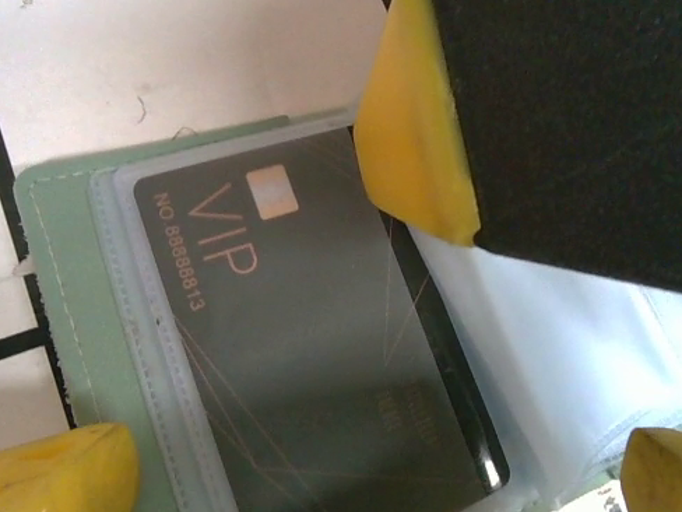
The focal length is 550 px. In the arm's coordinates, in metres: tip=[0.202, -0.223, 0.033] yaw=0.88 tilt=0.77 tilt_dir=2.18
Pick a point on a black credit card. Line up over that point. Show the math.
Black credit card: pixel (354, 434)
Going straight down, the gripper lands at: (357, 446)
Offset right in the image ≈ 0.000 m
Offset up in the image ≈ 0.003 m
Image right, in the arm's axes = (cos(yaw), sin(yaw)) = (cos(0.88), sin(0.88)) = (0.637, 0.771)
Image up, in the arm's axes = (-sin(yaw), cos(yaw)) = (-0.771, 0.637)
Move = offset right · image right + offset up · image up = 0.000 · (0.637, 0.771) + 0.003 · (-0.771, 0.637) = (-0.002, 0.002) m
Goal = tip + move = (0.202, -0.223) + (-0.002, 0.002) = (0.200, -0.221) m
Length of the move = √((-0.002)² + 0.002²) = 0.003 m
Lined up already (within 0.02 m)? 0.003 < 0.02, so yes
